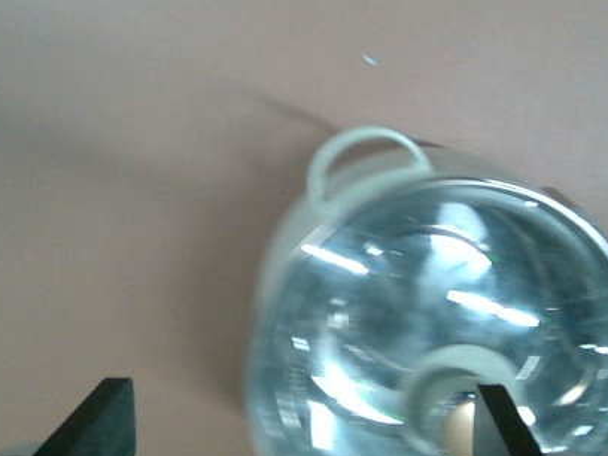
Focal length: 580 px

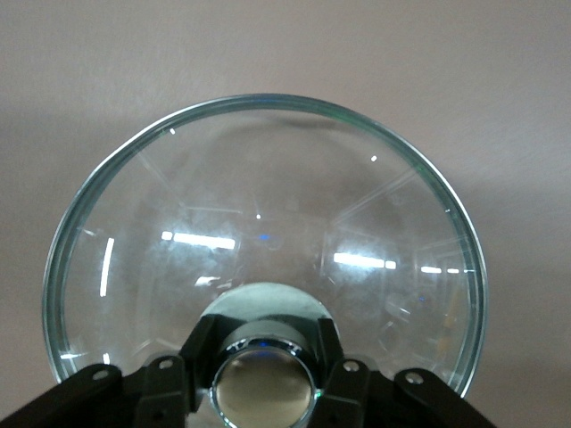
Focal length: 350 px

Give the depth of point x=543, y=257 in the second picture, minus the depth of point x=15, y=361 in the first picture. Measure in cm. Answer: -25.5 centimeters.
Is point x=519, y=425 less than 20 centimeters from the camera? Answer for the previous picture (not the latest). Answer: Yes.
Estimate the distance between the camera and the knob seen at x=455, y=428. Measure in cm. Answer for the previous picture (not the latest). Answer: 29.3 centimeters.
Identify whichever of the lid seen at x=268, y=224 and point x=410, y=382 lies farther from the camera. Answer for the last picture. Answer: The lid seen at x=268, y=224.
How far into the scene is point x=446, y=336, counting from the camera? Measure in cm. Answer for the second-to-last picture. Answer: 45.5 centimeters.
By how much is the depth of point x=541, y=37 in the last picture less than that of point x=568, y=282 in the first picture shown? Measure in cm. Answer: 17.7 centimeters.
